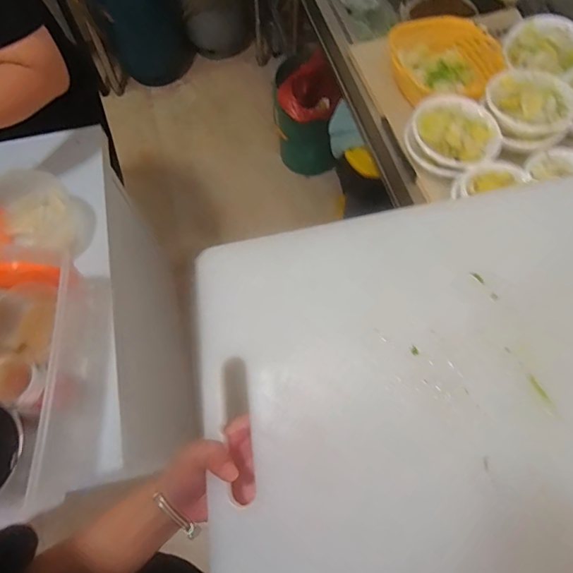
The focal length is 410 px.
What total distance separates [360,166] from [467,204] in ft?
2.666

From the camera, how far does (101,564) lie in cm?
34.4

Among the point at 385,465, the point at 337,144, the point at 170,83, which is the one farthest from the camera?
the point at 170,83

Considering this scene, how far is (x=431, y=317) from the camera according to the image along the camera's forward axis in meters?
0.345

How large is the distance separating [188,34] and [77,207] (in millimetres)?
1400

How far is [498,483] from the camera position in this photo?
299 millimetres

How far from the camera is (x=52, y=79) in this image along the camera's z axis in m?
0.709

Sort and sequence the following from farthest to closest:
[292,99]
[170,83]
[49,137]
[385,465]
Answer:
[170,83] > [292,99] > [49,137] > [385,465]

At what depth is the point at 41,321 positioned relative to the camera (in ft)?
2.270

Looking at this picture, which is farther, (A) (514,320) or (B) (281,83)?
(B) (281,83)

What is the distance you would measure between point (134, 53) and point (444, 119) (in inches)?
61.65

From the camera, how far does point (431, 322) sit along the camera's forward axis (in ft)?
1.125

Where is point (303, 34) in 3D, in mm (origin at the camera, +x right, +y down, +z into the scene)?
(71, -1078, 1746)

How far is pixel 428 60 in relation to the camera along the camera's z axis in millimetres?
909

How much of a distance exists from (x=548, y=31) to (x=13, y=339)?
1.209 metres

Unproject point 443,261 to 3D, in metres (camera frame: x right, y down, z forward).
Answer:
(0.139, -0.022, 0.361)

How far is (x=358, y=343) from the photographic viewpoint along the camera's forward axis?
1.180 ft

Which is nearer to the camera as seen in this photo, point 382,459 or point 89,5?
point 382,459

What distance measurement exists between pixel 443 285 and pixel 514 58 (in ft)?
2.643

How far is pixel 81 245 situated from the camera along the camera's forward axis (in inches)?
29.84

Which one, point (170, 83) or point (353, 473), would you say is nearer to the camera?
point (353, 473)

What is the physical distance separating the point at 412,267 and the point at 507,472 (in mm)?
175

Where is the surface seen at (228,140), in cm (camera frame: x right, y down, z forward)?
(-27.9, -70.1, 195.1)
